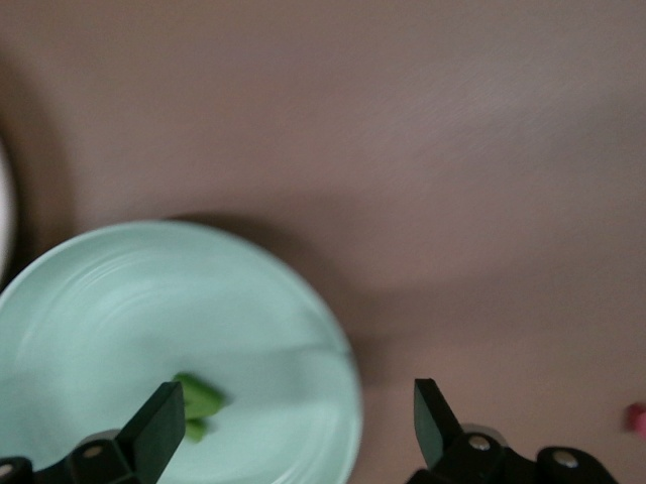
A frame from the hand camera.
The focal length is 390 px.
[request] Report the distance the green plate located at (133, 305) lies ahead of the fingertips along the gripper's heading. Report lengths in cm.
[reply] 5.4
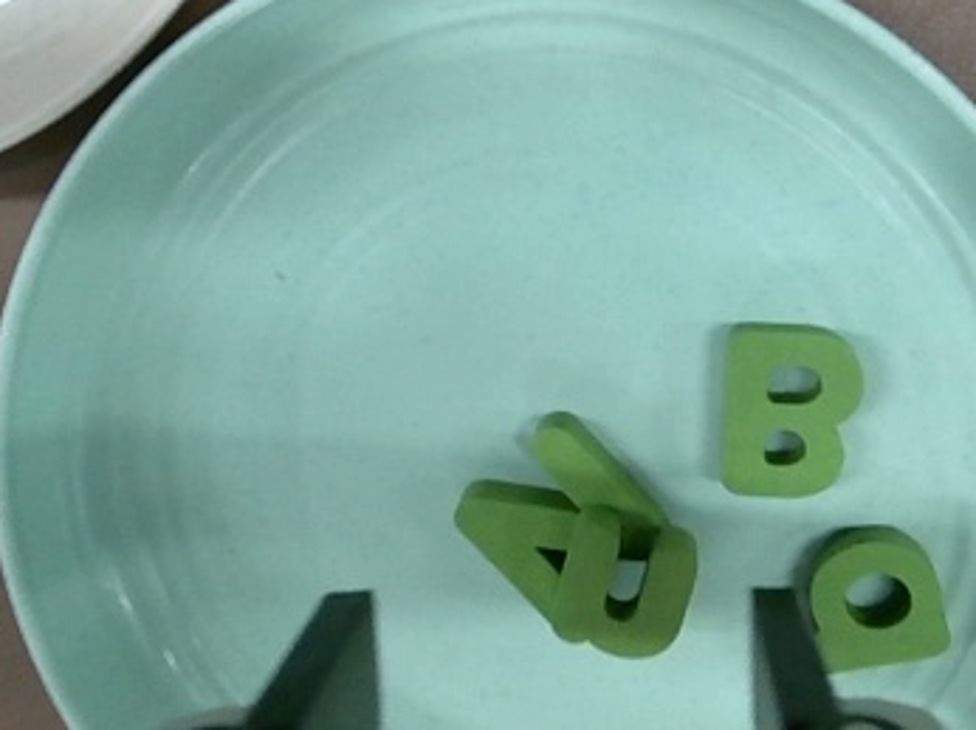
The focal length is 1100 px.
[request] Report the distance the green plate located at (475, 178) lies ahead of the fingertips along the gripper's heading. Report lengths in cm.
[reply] 4.7
